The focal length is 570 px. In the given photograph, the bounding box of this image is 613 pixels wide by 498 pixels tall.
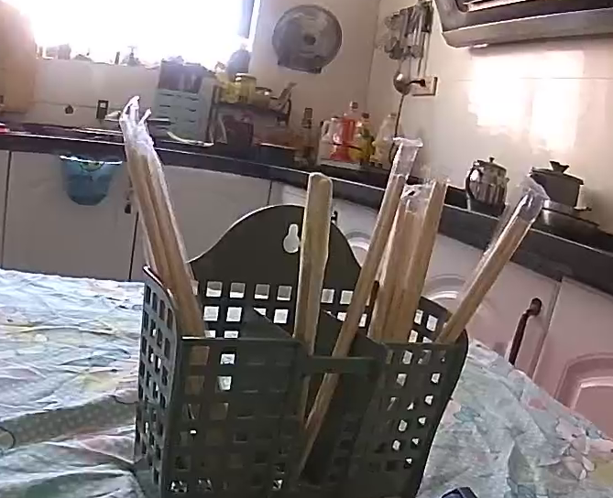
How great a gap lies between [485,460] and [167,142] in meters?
1.810

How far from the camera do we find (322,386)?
0.950 ft

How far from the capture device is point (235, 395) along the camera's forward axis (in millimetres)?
259

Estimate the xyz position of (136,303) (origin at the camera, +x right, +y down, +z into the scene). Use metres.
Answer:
(-0.190, 0.059, 0.610)

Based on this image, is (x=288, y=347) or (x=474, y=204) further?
(x=474, y=204)

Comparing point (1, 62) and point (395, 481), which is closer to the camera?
point (395, 481)

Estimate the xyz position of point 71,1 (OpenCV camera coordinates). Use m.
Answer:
(-0.904, -1.070, 2.047)

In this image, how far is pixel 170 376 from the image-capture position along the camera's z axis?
9.60 inches

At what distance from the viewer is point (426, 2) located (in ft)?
6.895

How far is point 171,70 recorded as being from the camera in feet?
7.163

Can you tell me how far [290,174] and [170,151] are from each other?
37.7 cm

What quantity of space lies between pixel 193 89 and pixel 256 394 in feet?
6.977

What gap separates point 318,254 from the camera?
0.782ft

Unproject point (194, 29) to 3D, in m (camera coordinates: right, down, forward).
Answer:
(-0.433, -0.951, 2.263)

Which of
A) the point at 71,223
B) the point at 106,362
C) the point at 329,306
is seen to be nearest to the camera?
the point at 329,306

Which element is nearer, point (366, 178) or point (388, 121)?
point (366, 178)

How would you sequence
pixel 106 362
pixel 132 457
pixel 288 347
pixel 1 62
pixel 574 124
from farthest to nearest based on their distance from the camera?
pixel 1 62 → pixel 574 124 → pixel 106 362 → pixel 132 457 → pixel 288 347

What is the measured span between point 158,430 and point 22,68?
2091 mm

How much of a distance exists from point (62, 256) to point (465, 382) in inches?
54.66

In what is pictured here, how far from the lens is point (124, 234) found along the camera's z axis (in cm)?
168.3

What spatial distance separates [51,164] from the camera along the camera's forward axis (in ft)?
5.110

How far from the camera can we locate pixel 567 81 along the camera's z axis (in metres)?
1.417

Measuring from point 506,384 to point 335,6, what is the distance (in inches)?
84.42
